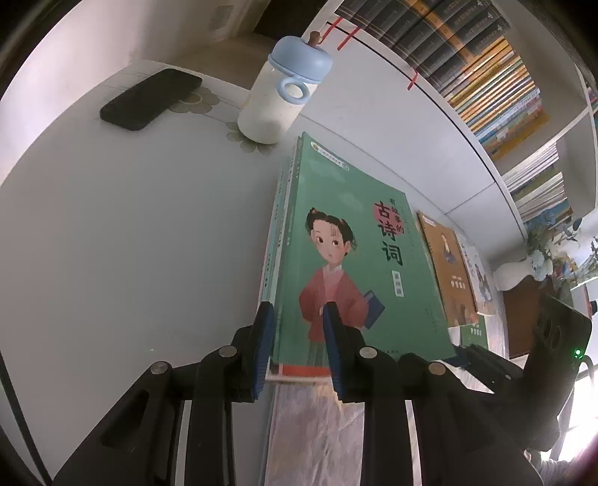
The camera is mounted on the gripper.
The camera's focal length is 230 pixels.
<question>Between the point at (x=280, y=422) and the black phone at (x=149, y=99), how far is it? Tell me briefly.</question>
<answer>Around 37.1 cm.</answer>
<question>Between the blue cap at (x=300, y=59) and the point at (x=360, y=139), how far is it? Tell me briefly.</question>
<answer>Around 23.4 cm.</answer>
<question>Between the point at (x=210, y=191) and the point at (x=242, y=141), how far is it? Tell me briefly.</question>
<answer>Around 9.4 cm.</answer>
<question>Between the point at (x=235, y=123) and the point at (x=263, y=141), how far is it? Tell me briefly.</question>
<answer>Around 5.2 cm.</answer>
<question>Quick one: depth of the black phone at (x=149, y=99)? Tell me briefly.</question>
<answer>I'd say 20.2 cm.</answer>
<question>Is the blue cap at (x=300, y=59) further away from the camera than the point at (x=263, y=141)?</question>
<answer>No</answer>
<question>Estimate the camera's range to the point at (x=242, y=141). Tell me briefly.</question>
<answer>Looks like 25.6 cm.</answer>
<question>What is the depth value of the point at (x=210, y=191)? Tell me briefly.</question>
<answer>About 20.6 cm.</answer>
